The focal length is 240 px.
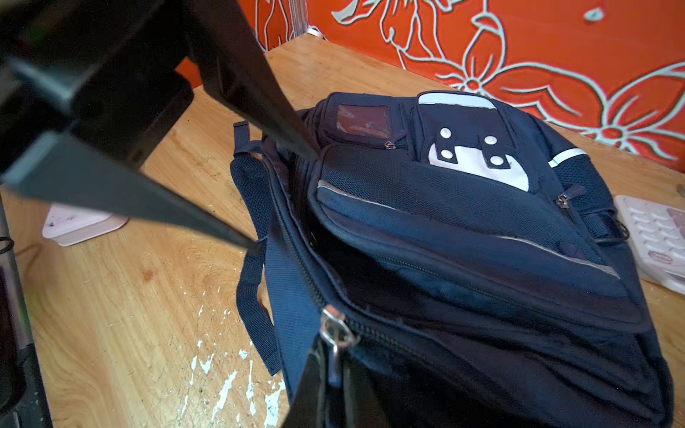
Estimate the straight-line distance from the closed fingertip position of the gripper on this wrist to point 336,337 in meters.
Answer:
0.017

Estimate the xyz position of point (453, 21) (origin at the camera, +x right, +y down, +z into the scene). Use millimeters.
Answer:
(228, -329, 456)

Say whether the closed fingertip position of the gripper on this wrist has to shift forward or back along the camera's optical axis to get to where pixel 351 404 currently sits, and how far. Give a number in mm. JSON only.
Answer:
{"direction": "back", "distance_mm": 33}

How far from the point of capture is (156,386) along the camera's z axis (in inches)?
9.20

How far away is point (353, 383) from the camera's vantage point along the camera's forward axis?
67 mm

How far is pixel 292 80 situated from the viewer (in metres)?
0.543

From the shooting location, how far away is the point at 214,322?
0.263m

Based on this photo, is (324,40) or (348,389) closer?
(348,389)

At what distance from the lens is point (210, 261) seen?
0.304m

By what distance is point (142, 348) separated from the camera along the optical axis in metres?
0.253

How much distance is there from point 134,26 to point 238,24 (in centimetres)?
3.6

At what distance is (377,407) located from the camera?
6.0cm

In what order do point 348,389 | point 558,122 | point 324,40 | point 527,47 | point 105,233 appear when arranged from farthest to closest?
point 324,40 → point 558,122 → point 527,47 → point 105,233 → point 348,389

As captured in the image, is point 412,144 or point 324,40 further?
point 324,40

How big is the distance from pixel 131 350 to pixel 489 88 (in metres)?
0.675

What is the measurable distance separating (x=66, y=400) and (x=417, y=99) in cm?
52.5

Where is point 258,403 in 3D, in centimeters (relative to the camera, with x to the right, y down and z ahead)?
(-7.0, 17.1, 22.2)

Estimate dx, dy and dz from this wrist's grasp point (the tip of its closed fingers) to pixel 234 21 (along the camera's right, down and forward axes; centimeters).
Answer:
(-3.9, -12.1, 0.3)

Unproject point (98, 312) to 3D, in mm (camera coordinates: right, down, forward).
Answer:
(-272, 116, 276)

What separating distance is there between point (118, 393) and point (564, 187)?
1.668 feet

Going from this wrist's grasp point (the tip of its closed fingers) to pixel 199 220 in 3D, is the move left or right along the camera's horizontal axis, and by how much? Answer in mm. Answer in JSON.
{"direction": "left", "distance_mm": 54}

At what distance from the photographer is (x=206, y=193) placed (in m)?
0.368

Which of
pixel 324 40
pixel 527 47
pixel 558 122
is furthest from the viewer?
pixel 324 40

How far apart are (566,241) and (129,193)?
305 millimetres

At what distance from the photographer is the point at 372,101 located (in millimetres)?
366

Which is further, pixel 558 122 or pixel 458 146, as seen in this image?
pixel 558 122

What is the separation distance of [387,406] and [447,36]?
0.579 m
